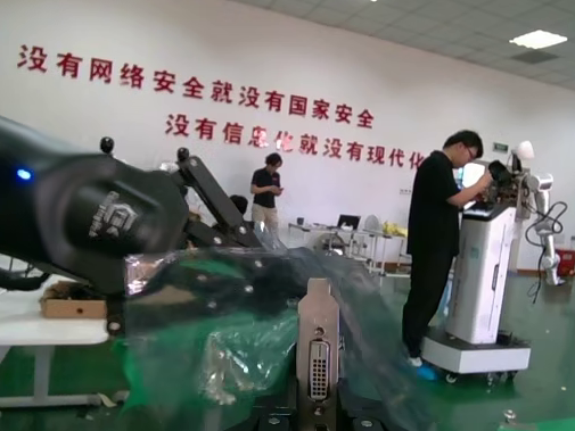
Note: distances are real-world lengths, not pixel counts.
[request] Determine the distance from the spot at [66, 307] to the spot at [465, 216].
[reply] 2.48 metres.
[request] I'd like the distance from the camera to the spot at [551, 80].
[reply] 7.41 metres.
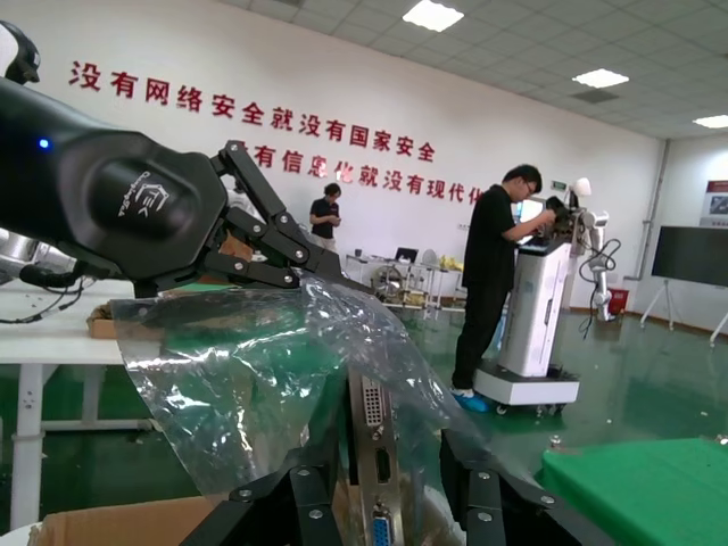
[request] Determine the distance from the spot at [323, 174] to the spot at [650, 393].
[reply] 4.63 metres.
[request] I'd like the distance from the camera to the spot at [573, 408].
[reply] 3.17 metres.
